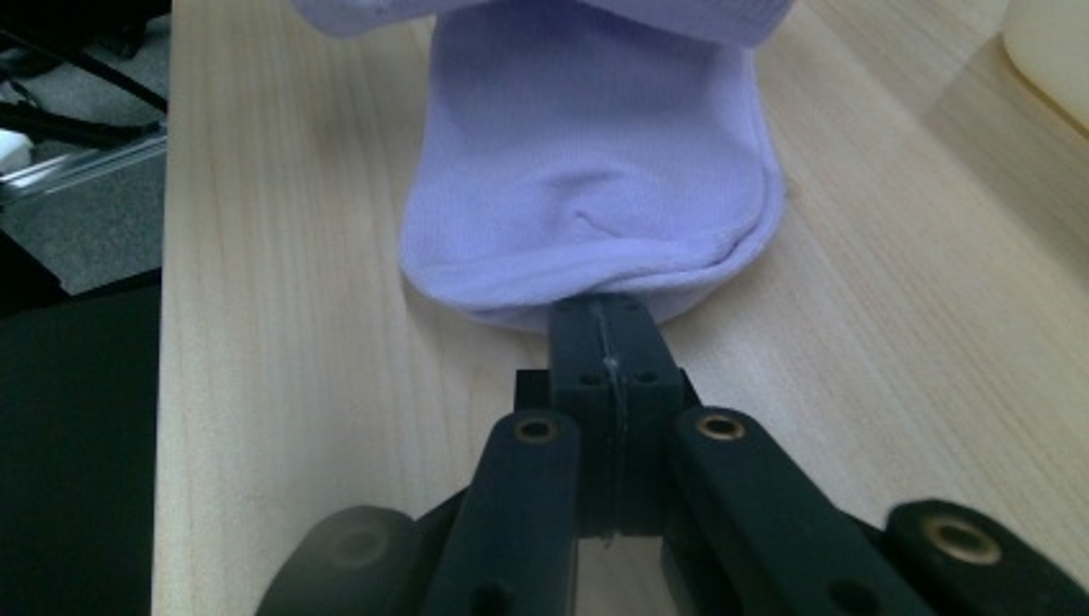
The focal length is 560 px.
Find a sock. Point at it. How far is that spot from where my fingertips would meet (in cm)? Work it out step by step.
Where the fingertips would meet: pixel (587, 350), depth ≈ 11.2 cm
Sock: pixel (599, 186), depth ≈ 11.0 cm
Forward = object depth − fingertip depth = 11.0 − 11.2 = -0.2 cm
Right of the fingertips ≈ 0.2 cm
Down from the fingertips ≈ -3.3 cm
Distance = √(forward² + right² + down²) = √((-0.2)² + 0.2² + (-3.3)²) = 3.3 cm
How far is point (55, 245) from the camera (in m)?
0.986
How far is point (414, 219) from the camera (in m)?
0.111
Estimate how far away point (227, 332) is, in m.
0.130
